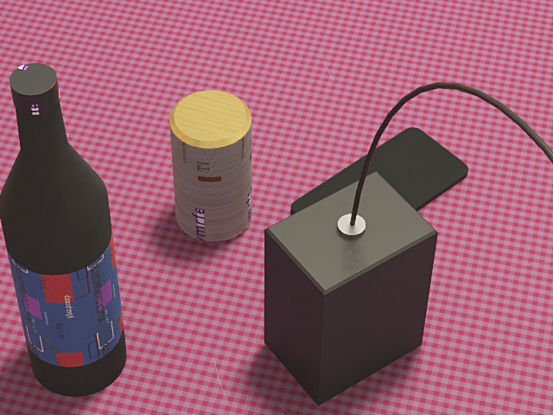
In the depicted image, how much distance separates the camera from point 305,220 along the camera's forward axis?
1026 mm

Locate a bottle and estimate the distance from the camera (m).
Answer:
(60,247), 0.960 m

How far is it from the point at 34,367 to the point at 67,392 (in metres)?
0.03

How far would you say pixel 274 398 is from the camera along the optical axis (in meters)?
1.09

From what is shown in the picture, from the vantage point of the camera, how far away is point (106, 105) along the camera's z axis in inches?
51.51

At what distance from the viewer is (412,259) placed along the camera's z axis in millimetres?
1026

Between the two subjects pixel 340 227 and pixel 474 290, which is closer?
pixel 340 227

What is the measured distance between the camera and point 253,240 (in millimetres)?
1200

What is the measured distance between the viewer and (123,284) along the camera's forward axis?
1.17 meters

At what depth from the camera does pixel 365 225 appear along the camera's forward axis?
1017 mm

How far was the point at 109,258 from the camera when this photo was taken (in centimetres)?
100.7

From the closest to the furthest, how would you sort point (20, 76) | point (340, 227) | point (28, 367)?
point (20, 76) < point (340, 227) < point (28, 367)

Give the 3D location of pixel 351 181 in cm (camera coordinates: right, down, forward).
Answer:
(6.6, -2.3, 123.5)

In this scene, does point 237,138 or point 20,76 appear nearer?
point 20,76

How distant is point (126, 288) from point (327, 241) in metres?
0.23

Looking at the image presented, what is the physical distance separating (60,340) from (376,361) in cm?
24.6

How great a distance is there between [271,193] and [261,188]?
10 mm

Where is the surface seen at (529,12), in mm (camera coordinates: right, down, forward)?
(252, -194, 1401)
